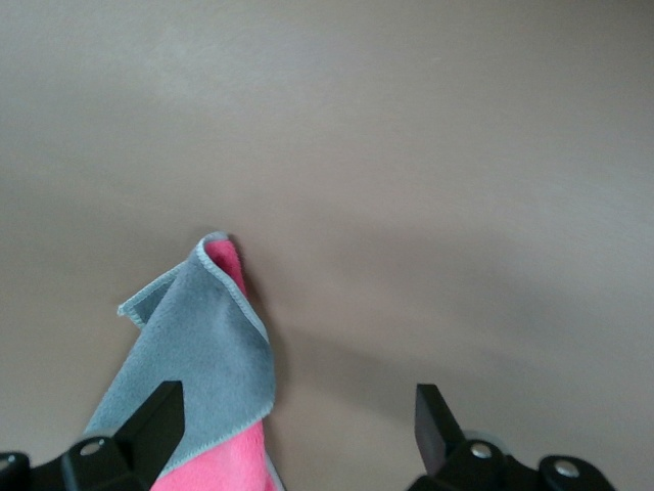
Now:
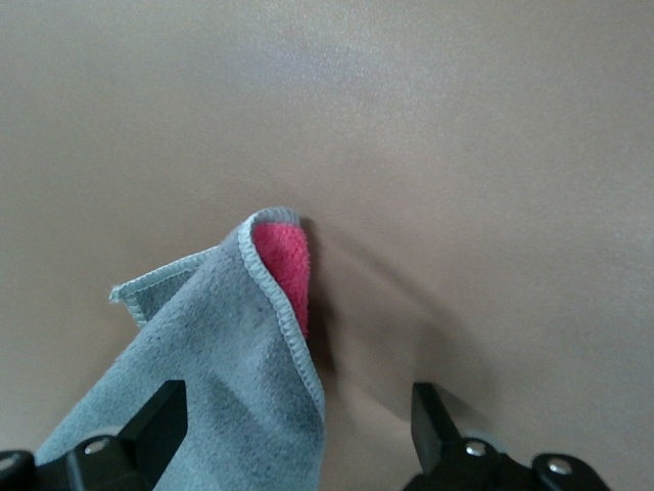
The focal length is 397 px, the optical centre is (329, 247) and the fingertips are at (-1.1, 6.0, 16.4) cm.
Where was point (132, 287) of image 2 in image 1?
[130, 303]
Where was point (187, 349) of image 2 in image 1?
[178, 328]
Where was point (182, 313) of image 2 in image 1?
[172, 305]
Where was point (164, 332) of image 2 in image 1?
[162, 322]
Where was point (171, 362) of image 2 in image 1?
[169, 340]
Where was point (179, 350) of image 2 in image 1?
[173, 330]
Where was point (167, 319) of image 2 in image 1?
[162, 313]
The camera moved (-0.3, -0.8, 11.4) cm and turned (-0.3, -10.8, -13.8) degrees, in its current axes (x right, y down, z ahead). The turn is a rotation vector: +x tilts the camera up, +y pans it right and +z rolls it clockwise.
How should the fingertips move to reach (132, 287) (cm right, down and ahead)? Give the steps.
Same point in image 1: (130, 303)
Lens distortion: small
Without the rotation = (130, 303) rotated by (0.3, 10.8, 13.8) degrees = (209, 260)
Parallax in x = 209 − 132 = 77 px
Pixels from centre = 209 − 329 = -120 px
Depth = (focal length × move right − pixels from centre × move ahead) ÷ parallax = (397 × (-0.3) − (-120) × 11.4) ÷ 77 = (-119.1 − (-1368)) ÷ 77 = 1248.9 ÷ 77 = 16.2 cm
Right of the camera = (x − centre x) × depth ÷ focal length = (132 − 329) × 16.2 ÷ 397 = -8.0 cm
Down from the camera = (y − centre y) × depth ÷ focal length = (287 − 247) × 16.2 ÷ 397 = 1.6 cm
Offset = (right, down, depth) − fingertips = (-8.0, 1.6, 16.2) − (-1.1, 6.0, 16.4) = (-6.9, -4.4, -0.2) cm
Between the fingers? no
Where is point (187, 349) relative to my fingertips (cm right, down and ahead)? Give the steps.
Same point in image 1: (178, 328)
Lens distortion: small
Without the rotation = (178, 328) rotated by (0.3, 10.8, 13.8) degrees = (245, 294)
Parallax in x = 245 − 187 = 58 px
Pixels from centre = 245 − 329 = -84 px
Depth = (focal length × move right − pixels from centre × move ahead) ÷ parallax = (397 × (-0.3) − (-84) × 11.4) ÷ 58 = (-119.1 − (-957.6)) ÷ 58 = 838.5 ÷ 58 = 14.5 cm
Right of the camera = (x − centre x) × depth ÷ focal length = (187 − 329) × 14.5 ÷ 397 = -5.2 cm
Down from the camera = (y − centre y) × depth ÷ focal length = (349 − 247) × 14.5 ÷ 397 = 3.7 cm
Offset = (right, down, depth) − fingertips = (-5.2, 3.7, 14.5) − (-1.1, 6.0, 16.4) = (-4.1, -2.3, -1.9) cm
Between the fingers? no
